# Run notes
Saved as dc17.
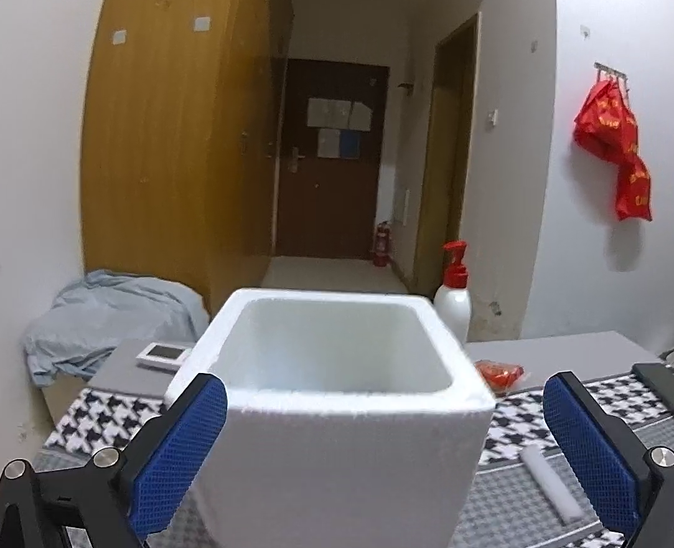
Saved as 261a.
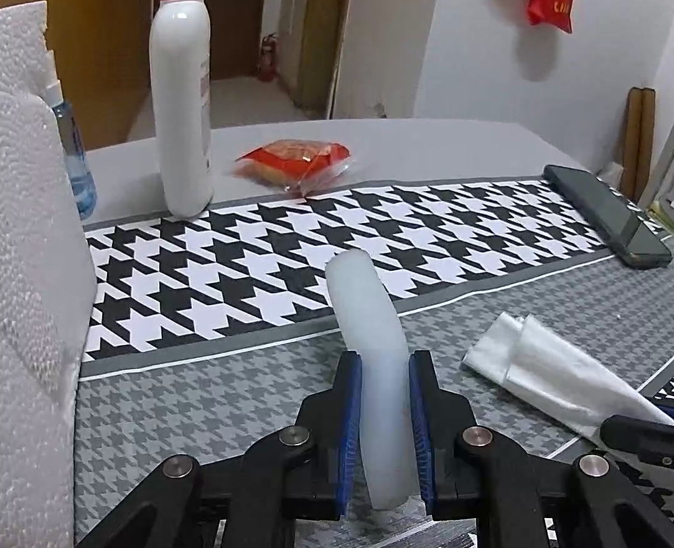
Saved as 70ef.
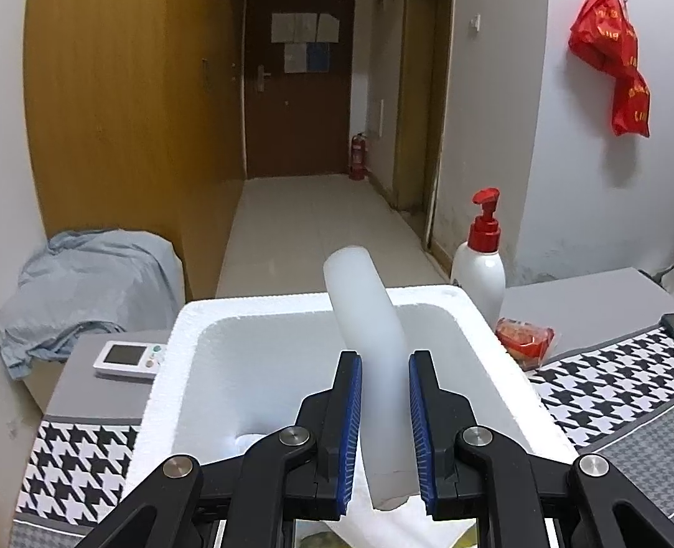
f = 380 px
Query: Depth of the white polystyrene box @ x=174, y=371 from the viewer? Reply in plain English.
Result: That's 17.2 centimeters.
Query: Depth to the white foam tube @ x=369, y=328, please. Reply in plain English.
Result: Depth: 13.5 centimeters.
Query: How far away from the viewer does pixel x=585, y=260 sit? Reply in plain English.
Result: Estimated at 149.2 centimeters.
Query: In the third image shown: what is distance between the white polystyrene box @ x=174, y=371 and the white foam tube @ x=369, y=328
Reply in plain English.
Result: They're about 10.3 centimeters apart.
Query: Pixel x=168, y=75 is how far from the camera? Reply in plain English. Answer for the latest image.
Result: Pixel x=168, y=75 sits about 106.8 centimeters away.
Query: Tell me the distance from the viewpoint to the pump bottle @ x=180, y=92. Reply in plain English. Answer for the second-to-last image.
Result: 19.7 centimeters, roughly.
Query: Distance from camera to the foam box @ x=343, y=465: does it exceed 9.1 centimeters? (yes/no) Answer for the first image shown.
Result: yes
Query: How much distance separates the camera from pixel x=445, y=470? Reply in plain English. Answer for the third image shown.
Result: It's about 7.2 centimeters away.
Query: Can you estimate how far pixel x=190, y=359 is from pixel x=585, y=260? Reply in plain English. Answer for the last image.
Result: About 178.4 centimeters.
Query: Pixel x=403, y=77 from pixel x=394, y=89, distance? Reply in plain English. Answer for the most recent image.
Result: 21.5 centimeters
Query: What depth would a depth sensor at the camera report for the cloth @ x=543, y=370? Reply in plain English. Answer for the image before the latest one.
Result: 15.6 centimeters from the camera.
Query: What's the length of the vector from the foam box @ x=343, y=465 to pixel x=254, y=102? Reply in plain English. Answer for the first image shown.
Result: My estimate is 223.2 centimeters.
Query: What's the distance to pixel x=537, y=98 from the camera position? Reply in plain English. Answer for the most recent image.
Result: About 112.6 centimeters from the camera.
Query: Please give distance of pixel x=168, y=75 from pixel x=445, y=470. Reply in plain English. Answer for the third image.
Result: About 135.3 centimeters, straight-line.
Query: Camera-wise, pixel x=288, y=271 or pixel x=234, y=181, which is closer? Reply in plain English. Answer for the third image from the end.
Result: Pixel x=234, y=181 is closer to the camera.
